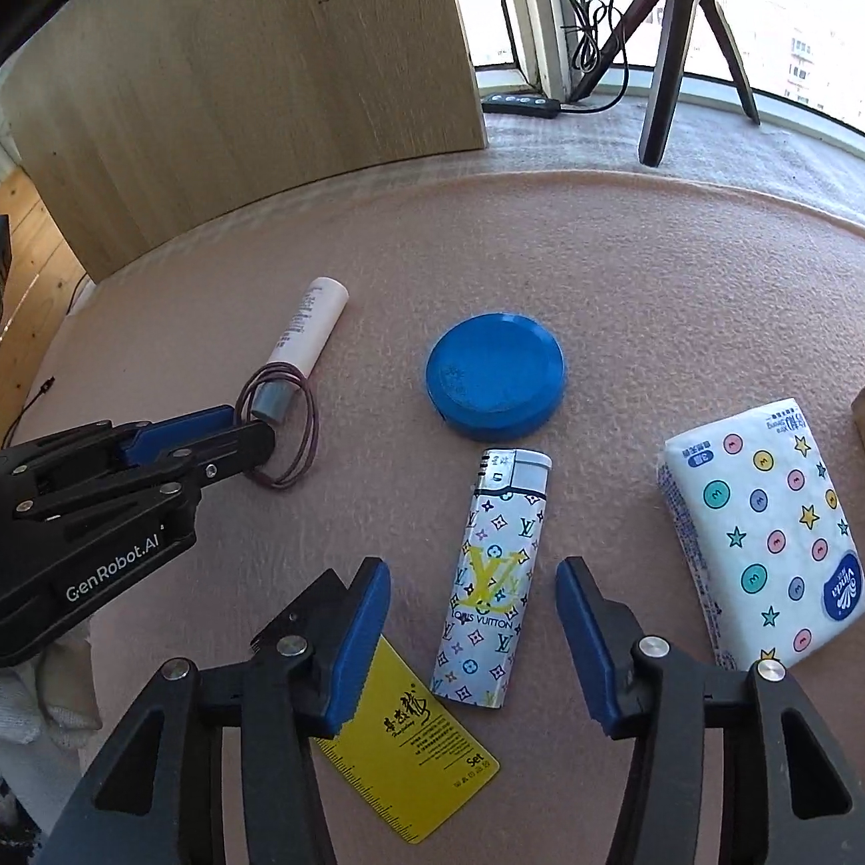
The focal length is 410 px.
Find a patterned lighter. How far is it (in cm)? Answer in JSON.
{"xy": [486, 608], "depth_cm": 11.6}
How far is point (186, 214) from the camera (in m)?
0.279
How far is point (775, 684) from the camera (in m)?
0.057
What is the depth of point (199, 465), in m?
0.114
